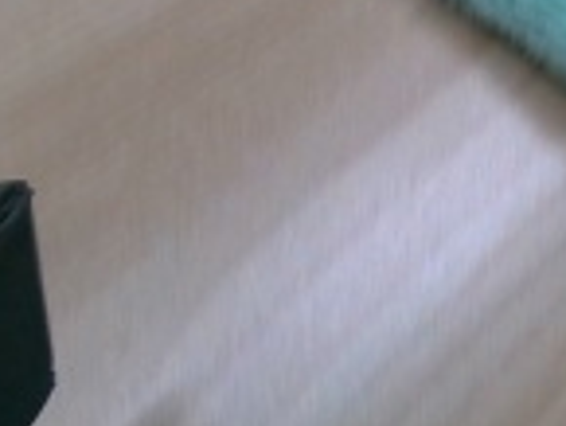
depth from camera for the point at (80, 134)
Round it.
about 15 cm

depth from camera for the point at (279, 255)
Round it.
about 14 cm

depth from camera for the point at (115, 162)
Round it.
about 15 cm

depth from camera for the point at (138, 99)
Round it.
about 16 cm

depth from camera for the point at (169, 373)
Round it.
about 13 cm

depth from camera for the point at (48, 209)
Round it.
about 15 cm

